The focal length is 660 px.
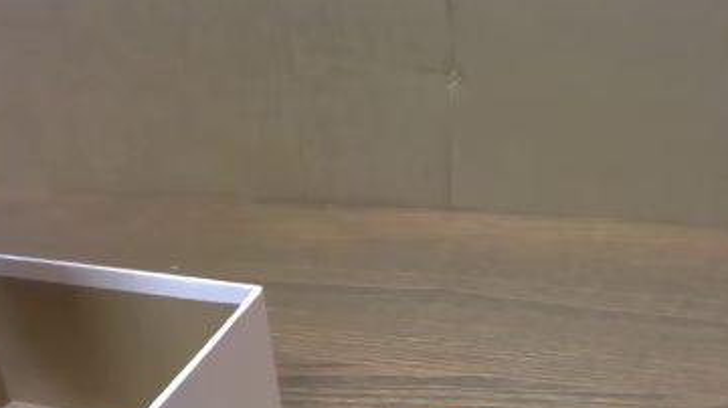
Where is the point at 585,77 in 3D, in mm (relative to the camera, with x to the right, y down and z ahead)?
(192, -109, 558)

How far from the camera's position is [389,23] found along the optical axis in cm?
58.6

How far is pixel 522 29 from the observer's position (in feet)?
1.829

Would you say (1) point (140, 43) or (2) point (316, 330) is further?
(1) point (140, 43)

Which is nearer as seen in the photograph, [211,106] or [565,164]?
[565,164]

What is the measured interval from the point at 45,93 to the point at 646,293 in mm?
614

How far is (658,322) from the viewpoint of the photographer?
17.30 inches

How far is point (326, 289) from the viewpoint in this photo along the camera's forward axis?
1.685 feet

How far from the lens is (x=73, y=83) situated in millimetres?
697

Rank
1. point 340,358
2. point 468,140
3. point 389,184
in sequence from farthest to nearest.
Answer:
1. point 389,184
2. point 468,140
3. point 340,358

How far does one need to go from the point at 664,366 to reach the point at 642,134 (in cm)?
24.2

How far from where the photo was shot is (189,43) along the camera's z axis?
2.117 feet

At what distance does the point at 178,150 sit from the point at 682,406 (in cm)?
53.1

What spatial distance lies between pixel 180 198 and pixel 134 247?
0.116 m

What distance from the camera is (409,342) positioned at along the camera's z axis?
0.441 m

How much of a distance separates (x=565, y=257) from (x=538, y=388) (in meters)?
0.178

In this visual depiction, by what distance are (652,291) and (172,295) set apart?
34.3 centimetres

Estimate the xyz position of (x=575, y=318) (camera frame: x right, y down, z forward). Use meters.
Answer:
(0.151, 0.081, 0.453)

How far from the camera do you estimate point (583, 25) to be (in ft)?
1.779

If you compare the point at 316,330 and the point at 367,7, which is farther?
the point at 367,7

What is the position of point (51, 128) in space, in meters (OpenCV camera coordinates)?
(-0.326, -0.079, 0.727)

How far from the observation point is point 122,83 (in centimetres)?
68.2

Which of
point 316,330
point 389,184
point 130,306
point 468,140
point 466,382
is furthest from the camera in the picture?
point 389,184
